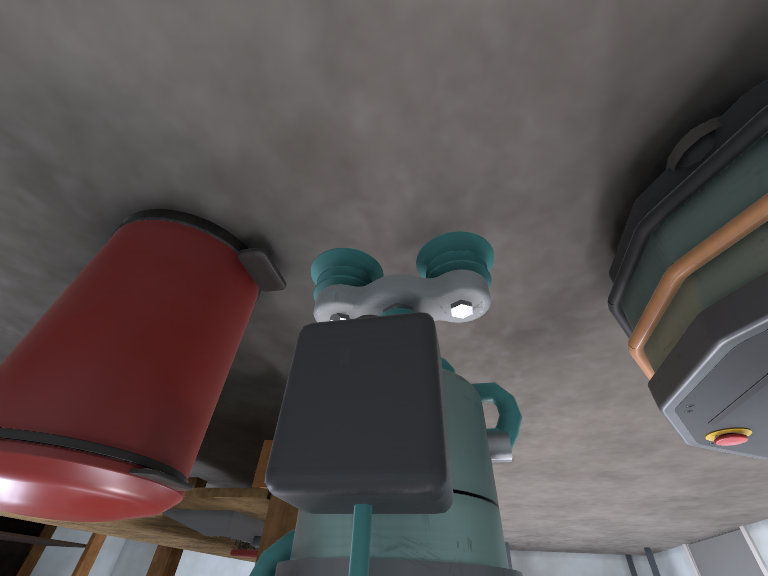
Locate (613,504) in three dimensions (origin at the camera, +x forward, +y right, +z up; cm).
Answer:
(185.9, 121.9, -115.0)

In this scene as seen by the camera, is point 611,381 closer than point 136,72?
No

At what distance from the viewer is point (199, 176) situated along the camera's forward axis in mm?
500

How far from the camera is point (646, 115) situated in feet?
1.337

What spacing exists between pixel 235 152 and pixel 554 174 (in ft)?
1.407

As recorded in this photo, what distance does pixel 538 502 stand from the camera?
1.917m

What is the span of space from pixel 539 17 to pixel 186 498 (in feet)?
3.120

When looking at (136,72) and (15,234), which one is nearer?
(136,72)

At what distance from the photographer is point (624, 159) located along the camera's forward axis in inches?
17.65

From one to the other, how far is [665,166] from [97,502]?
2.498 feet

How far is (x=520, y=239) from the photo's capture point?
555mm

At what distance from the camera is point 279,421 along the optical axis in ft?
0.218

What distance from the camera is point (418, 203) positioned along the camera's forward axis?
0.514 m

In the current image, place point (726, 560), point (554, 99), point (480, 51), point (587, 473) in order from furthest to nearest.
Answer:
point (726, 560) > point (587, 473) > point (554, 99) > point (480, 51)

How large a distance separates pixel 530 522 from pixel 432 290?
2919 mm

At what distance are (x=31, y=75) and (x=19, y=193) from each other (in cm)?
22.2

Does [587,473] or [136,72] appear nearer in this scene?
[136,72]

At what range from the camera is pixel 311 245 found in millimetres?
588

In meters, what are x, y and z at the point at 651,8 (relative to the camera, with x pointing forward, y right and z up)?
(0.336, 0.257, 0.268)

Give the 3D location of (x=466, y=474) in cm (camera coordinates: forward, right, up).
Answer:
(8.0, 1.9, -4.2)

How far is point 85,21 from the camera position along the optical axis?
0.368 m

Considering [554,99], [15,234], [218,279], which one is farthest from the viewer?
[15,234]

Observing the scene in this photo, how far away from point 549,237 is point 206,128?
51.2cm
